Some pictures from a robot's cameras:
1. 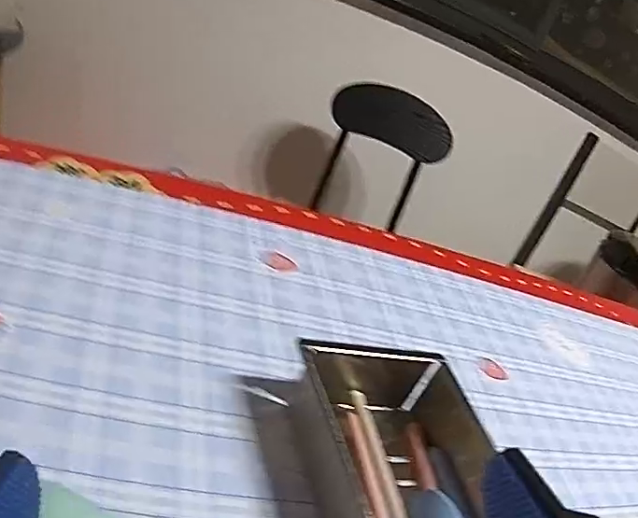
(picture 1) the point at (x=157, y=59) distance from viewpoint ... 109.1 cm
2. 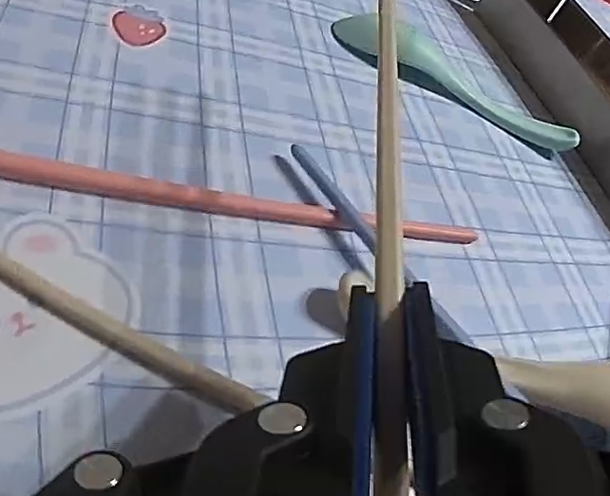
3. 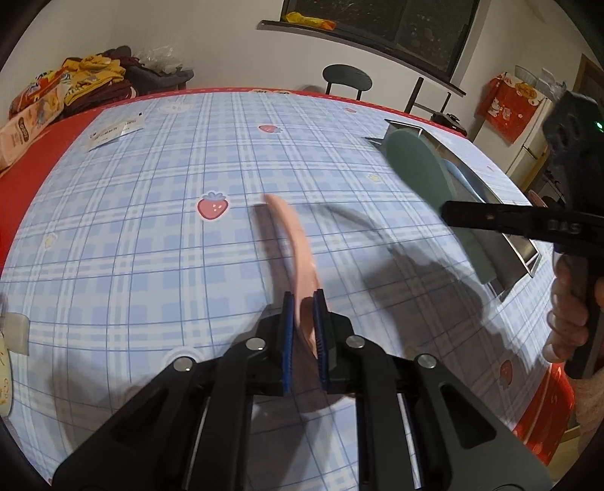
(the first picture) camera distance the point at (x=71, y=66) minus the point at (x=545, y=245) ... -53.2 cm
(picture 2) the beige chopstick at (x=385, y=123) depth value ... 14.5 cm
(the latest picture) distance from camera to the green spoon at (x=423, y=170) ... 14.4 cm
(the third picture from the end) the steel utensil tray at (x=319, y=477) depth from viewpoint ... 25.6 cm
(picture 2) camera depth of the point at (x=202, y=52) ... 23.7 cm
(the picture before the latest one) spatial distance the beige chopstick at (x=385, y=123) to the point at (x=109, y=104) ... 10.7 cm
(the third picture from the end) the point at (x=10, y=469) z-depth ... 9.4 cm
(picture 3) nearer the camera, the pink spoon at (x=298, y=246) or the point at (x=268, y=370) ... the point at (x=268, y=370)
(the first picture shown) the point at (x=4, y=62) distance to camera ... 99.6 cm
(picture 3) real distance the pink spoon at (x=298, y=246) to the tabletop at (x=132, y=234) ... 12.2 cm
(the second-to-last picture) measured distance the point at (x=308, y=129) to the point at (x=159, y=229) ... 8.5 cm
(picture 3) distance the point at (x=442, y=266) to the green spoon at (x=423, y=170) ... 9.1 cm
